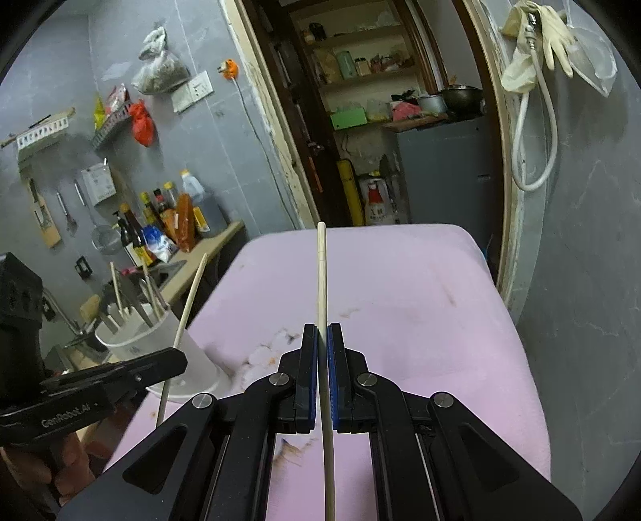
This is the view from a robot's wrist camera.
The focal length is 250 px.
- Compute the norm of the vector from the point at (248, 95) to the holder @ (132, 341).
- 70.7 cm.
- Camera-to-holder @ (132, 341) range?
- 19.6 cm.
- Out of the point at (248, 95) and the point at (210, 411), which is closer in?
- The point at (210, 411).
- What distance is there between the point at (413, 67) and the point at (420, 192)?
- 122.3 cm.
